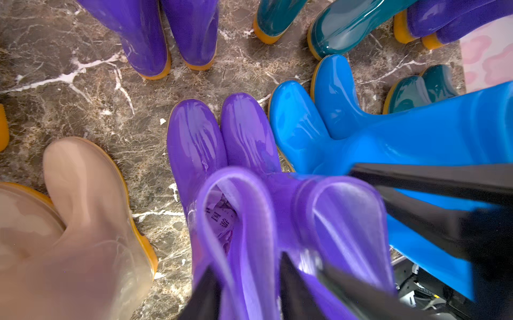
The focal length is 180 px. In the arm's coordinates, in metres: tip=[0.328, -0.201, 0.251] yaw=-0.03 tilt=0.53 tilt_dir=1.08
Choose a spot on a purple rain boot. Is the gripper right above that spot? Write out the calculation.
Purple rain boot: at (130, 17)
Where the gripper would land: (217, 188)
Error right in the image ≈ -0.084 m
Error up in the image ≈ 0.164 m
Image right, in the arm's axes = (cos(yaw), sin(yaw)) = (cos(-0.03), sin(-0.03)) = (1.000, -0.030)
Image up, in the arm's axes = (-sin(yaw), cos(yaw)) = (0.030, 1.000)
Move = error right × image right + error up × image up = -0.084 × (1.000, -0.030) + 0.164 × (0.030, 1.000) = (-0.079, 0.167) m
Target = tip + move = (0.328, -0.201) + (-0.079, 0.167) = (0.249, -0.034) m
Distance to move = √((-0.079)² + 0.167²) = 0.185 m
Lined up (within 0.02 m)? 0.185 ≥ 0.02, so no
